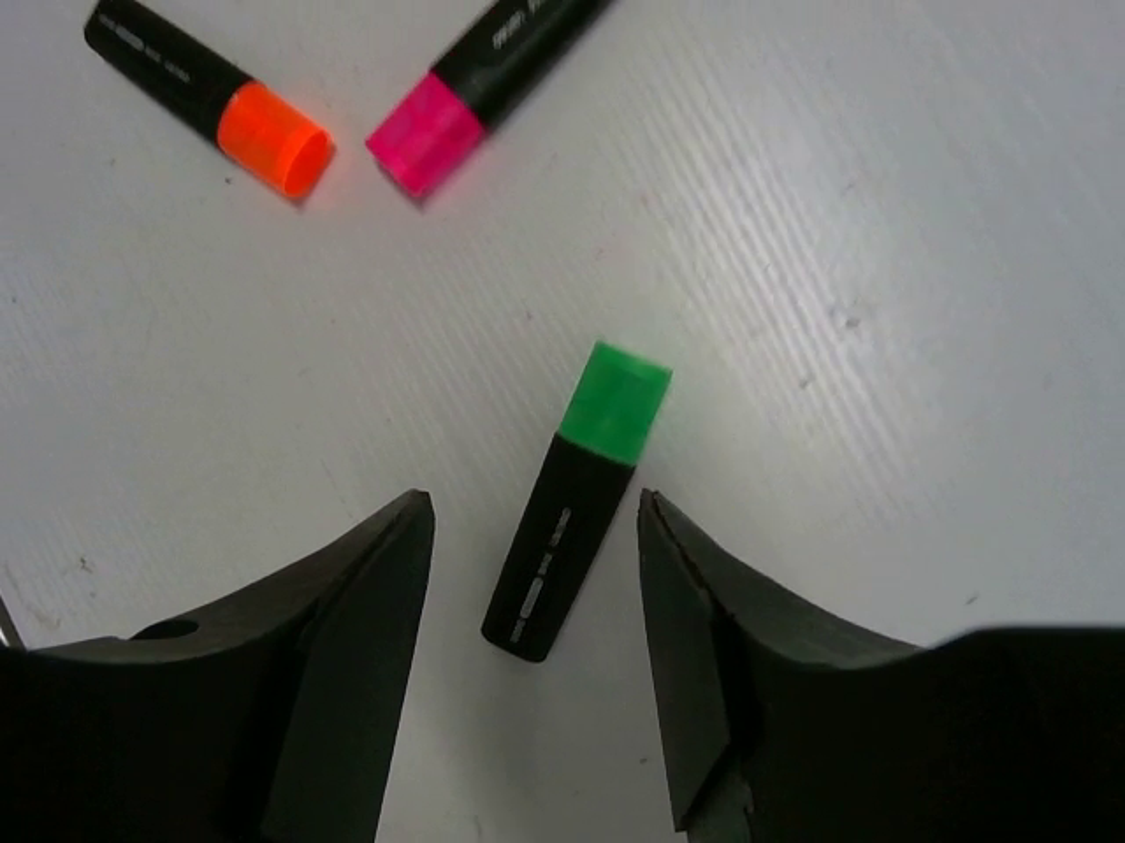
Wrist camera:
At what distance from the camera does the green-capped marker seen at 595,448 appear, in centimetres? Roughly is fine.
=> 21 cm
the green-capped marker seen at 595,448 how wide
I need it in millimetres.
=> 26 mm
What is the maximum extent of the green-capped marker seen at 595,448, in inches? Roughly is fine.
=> 4 in
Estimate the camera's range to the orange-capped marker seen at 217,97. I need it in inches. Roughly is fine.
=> 9 in
